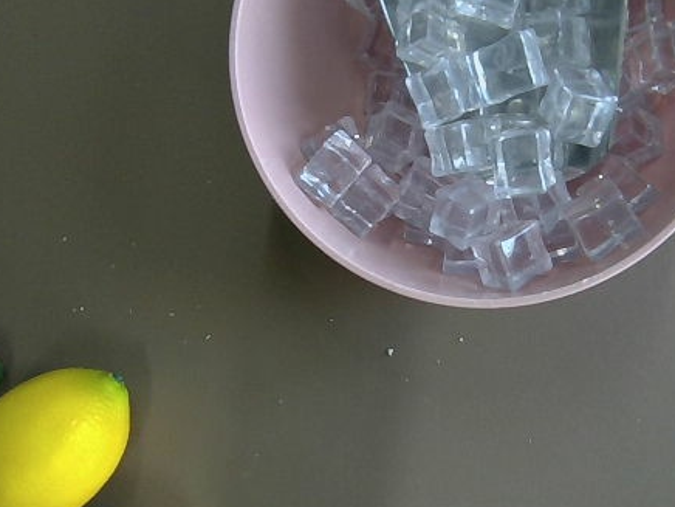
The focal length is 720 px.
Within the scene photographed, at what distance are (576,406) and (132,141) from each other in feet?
0.901

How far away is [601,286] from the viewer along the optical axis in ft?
1.146

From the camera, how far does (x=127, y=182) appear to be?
0.404 m

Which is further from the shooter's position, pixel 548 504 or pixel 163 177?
pixel 163 177

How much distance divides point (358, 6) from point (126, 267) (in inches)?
7.29

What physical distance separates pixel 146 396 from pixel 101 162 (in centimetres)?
13.0

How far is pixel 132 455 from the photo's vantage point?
395mm

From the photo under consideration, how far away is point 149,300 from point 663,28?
28.6 centimetres

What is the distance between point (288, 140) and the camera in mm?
320

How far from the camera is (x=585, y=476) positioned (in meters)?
0.345

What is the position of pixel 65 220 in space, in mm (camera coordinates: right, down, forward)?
(-149, -17, 411)

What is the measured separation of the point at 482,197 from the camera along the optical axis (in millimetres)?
285

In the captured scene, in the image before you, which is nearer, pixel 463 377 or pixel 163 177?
pixel 463 377

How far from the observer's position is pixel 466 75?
11.01 inches

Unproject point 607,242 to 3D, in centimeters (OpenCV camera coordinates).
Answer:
(10.7, -0.4, 27.7)

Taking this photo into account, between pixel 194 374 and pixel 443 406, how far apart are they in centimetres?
13.5

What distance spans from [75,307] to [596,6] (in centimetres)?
30.4

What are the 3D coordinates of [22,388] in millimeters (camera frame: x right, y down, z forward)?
(-153, 66, 360)

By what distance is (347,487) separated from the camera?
37.0 cm

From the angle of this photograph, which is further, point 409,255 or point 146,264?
point 146,264

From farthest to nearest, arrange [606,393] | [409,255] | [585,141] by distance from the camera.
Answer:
[606,393]
[409,255]
[585,141]

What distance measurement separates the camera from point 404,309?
369mm

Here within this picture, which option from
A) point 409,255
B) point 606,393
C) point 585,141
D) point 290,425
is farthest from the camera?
point 290,425
